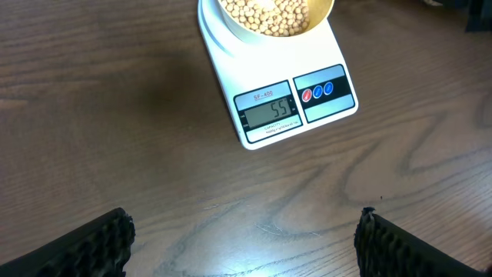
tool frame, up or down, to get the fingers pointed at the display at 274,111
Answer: down
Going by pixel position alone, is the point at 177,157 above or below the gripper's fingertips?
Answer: above
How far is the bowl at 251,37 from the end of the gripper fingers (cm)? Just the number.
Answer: 18.8
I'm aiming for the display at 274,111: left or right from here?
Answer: right
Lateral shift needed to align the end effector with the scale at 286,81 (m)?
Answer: right 0.043
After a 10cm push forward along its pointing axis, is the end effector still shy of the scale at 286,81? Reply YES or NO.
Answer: YES
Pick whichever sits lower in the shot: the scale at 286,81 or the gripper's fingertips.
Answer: the gripper's fingertips
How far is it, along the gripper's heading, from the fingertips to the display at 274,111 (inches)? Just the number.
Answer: 7.7
